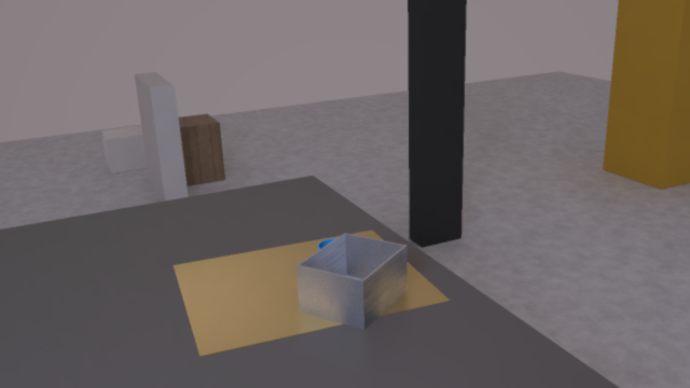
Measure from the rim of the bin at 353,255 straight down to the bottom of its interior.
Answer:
7.0 centimetres.
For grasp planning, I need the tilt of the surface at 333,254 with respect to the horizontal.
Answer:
90 deg.
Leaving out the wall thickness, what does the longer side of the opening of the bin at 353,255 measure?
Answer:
12.4 centimetres.
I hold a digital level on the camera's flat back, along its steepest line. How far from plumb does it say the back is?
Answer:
19 deg.
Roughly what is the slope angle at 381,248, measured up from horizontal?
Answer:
90 deg.
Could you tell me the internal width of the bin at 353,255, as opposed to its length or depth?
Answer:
10.2 centimetres.
